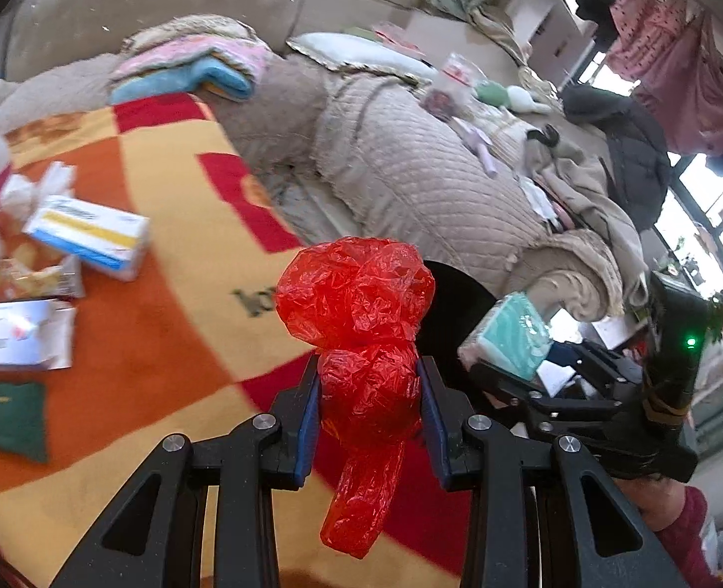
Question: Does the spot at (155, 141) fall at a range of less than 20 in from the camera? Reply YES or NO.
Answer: YES

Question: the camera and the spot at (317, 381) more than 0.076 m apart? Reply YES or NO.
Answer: YES

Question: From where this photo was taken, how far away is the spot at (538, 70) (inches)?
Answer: 78.5 in

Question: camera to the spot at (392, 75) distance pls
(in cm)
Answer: 109.8 cm

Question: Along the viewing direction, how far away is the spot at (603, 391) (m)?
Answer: 0.167 m

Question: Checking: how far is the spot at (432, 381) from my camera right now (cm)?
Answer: 9.7 cm

